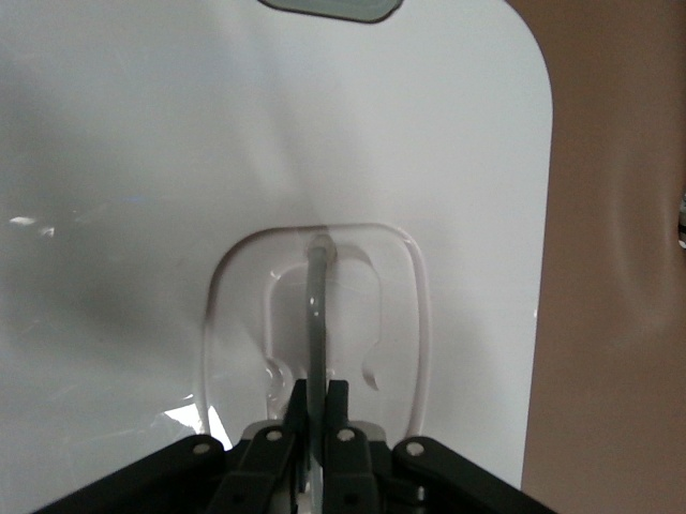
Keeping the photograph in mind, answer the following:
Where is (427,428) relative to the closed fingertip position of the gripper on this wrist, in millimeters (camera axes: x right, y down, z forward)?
(48, 17, 31)

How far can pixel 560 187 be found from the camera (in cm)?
49.3

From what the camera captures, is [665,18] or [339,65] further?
[665,18]

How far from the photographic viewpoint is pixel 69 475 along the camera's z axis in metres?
0.145

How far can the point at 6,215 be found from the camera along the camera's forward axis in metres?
0.124

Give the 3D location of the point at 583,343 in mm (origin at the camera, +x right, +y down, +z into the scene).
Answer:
(336, 116, 585)

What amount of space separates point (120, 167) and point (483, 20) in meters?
0.143

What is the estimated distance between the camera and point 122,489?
0.307ft

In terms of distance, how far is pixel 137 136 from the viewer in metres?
0.134

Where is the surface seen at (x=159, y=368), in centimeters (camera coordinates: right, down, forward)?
(-6.9, 4.0, 15.3)

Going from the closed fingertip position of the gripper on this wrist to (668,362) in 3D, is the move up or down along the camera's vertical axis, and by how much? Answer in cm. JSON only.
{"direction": "down", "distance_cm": 8.7}

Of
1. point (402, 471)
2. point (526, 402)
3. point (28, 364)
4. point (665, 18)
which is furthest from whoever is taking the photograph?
point (665, 18)

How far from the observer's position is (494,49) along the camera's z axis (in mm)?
161

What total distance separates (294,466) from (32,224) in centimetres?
10.9

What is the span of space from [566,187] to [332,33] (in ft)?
1.455

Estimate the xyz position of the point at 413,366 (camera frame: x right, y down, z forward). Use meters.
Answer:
(0.030, 0.047, 0.184)

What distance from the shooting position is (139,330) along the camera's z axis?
148 millimetres

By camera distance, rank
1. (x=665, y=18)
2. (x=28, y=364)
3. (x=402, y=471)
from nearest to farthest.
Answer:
(x=402, y=471), (x=28, y=364), (x=665, y=18)

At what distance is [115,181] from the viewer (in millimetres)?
136

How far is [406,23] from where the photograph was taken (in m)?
0.147

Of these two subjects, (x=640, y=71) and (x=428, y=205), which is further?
(x=640, y=71)

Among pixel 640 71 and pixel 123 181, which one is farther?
pixel 640 71

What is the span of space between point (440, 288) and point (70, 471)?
15.5cm

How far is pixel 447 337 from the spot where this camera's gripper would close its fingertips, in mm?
66

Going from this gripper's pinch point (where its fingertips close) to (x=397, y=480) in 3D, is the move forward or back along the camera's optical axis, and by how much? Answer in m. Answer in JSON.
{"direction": "back", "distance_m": 0.060}

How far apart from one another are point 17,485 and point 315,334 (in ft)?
0.365

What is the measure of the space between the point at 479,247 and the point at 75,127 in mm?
155
